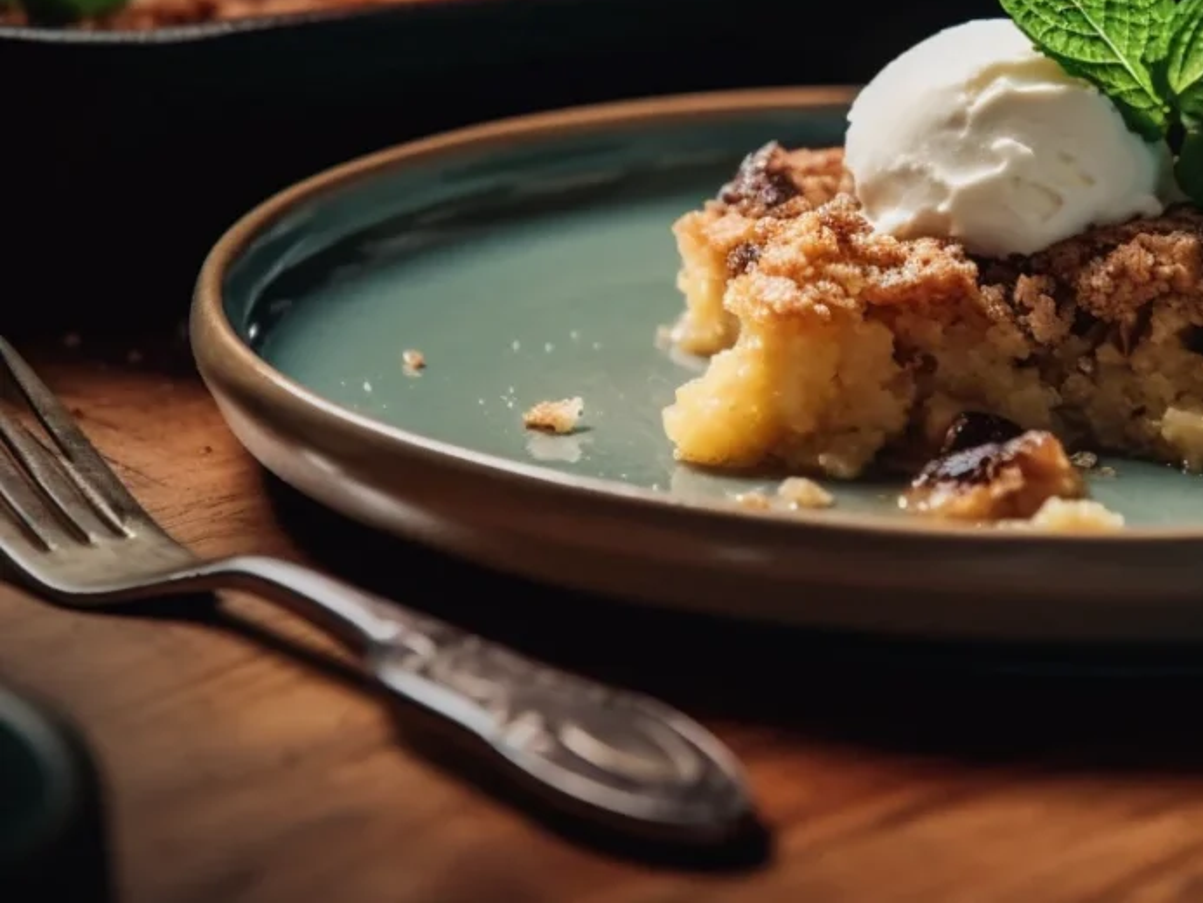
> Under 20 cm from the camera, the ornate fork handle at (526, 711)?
nope
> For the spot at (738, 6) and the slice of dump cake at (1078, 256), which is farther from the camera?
the spot at (738, 6)
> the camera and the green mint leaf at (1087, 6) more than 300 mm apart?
yep
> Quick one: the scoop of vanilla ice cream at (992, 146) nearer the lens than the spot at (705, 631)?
nope
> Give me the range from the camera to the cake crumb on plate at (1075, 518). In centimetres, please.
42.2 cm
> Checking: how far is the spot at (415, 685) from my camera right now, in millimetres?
383 mm
